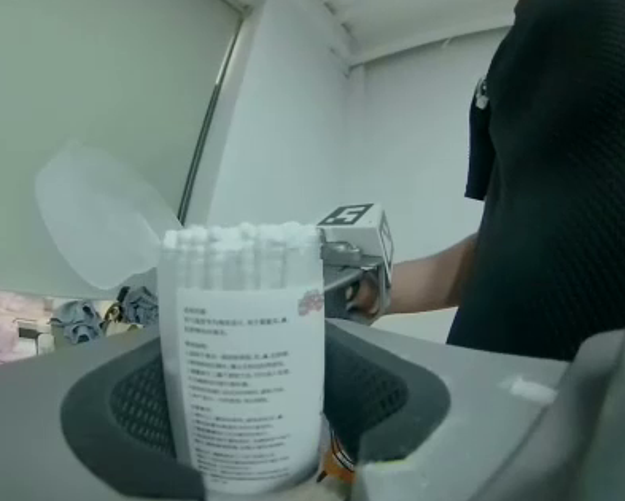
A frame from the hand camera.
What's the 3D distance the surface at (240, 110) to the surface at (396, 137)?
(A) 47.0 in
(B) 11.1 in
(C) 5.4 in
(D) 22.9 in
(A)
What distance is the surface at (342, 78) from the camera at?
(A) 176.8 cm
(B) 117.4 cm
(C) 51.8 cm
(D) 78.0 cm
(A)
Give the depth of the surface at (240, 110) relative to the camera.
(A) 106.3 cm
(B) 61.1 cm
(A)
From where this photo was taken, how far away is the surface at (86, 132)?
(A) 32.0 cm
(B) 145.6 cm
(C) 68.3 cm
(C)
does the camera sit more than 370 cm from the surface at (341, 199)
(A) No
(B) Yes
(A)
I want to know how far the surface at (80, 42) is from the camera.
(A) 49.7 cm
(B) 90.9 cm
(A)
